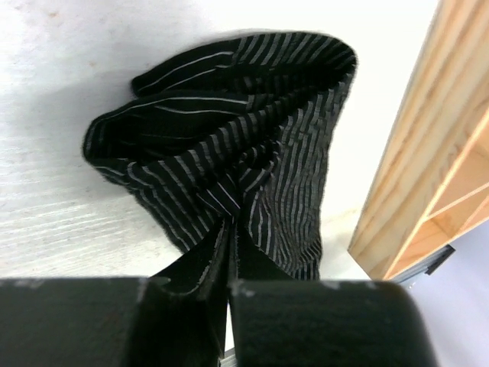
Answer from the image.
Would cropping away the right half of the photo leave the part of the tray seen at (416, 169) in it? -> no
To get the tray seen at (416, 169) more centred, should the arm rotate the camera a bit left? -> no
